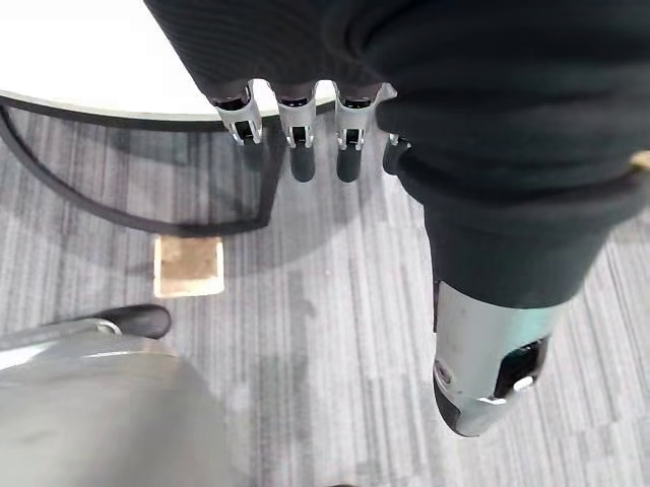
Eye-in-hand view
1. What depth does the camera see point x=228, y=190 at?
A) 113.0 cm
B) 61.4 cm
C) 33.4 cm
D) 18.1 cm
B
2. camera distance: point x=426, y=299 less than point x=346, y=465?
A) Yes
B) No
B
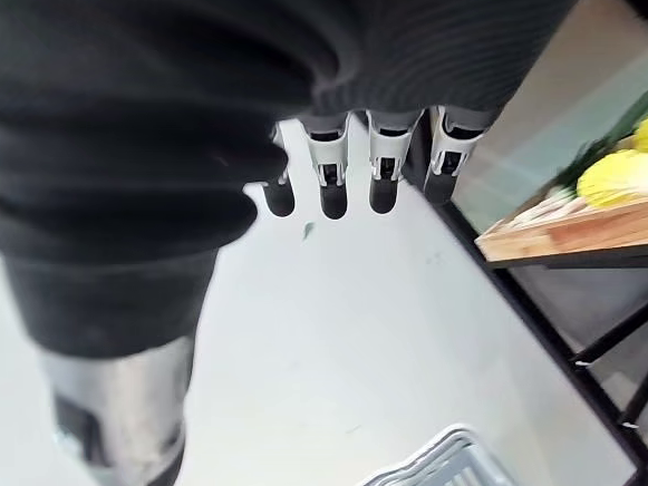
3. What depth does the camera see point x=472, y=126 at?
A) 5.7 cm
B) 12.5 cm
B
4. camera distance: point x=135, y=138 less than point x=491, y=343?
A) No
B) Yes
B
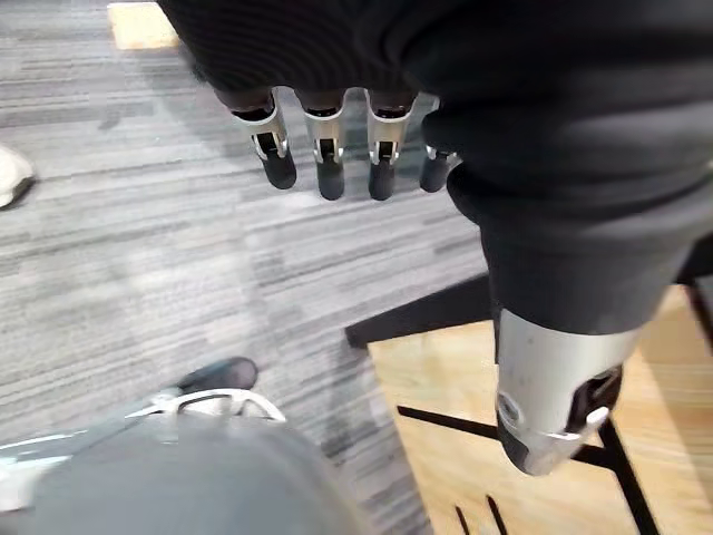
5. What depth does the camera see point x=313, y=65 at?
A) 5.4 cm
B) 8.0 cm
B
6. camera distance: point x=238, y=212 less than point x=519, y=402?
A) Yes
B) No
B
